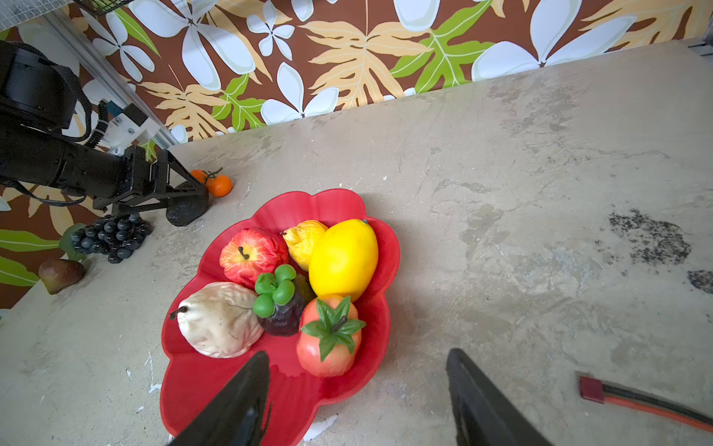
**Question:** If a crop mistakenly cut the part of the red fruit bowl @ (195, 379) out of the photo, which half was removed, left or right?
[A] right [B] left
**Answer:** B

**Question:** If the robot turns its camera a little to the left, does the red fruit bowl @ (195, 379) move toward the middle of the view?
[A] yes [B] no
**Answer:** A

